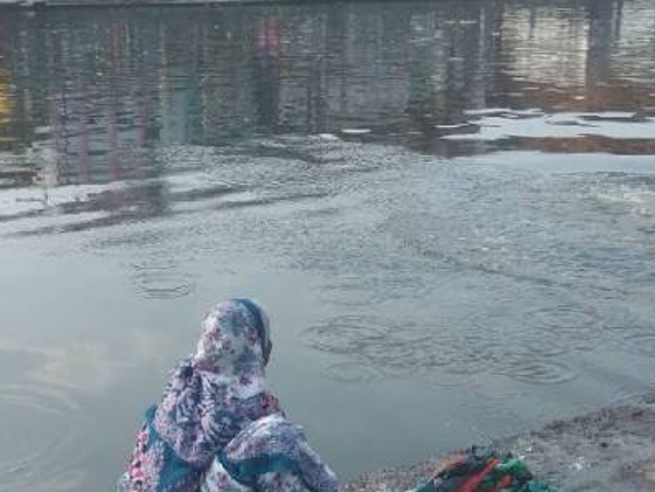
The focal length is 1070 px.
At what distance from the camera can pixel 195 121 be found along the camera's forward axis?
11.1m

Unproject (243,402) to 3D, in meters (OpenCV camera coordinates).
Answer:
(-0.25, 0.45, 3.18)

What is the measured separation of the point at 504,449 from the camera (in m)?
4.29

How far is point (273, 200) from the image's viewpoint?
318 inches

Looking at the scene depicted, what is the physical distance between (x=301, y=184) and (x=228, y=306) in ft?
17.9

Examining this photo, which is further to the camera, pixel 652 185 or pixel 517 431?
pixel 652 185

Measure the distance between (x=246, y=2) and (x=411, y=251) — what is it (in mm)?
18684

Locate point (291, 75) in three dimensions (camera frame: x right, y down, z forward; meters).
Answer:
(-0.49, -2.31, 14.31)

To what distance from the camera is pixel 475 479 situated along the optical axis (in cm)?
381

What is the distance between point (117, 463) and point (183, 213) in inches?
139

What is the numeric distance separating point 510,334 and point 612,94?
8.52 m

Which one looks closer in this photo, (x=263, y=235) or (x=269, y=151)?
(x=263, y=235)

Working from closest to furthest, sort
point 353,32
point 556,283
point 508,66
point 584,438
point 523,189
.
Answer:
point 584,438 → point 556,283 → point 523,189 → point 508,66 → point 353,32

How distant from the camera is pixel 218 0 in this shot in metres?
24.1

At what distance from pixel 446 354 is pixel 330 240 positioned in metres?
1.95

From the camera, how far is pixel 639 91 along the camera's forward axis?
537 inches

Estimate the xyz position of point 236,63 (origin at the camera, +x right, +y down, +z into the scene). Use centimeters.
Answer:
(-131, -263, 1528)

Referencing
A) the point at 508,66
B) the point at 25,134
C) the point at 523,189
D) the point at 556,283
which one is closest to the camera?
the point at 556,283

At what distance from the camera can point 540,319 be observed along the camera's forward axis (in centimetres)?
581

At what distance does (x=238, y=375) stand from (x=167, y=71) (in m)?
11.6

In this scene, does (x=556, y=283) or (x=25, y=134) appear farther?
(x=25, y=134)

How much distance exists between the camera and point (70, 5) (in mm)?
22478

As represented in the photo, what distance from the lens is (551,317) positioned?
5832 mm
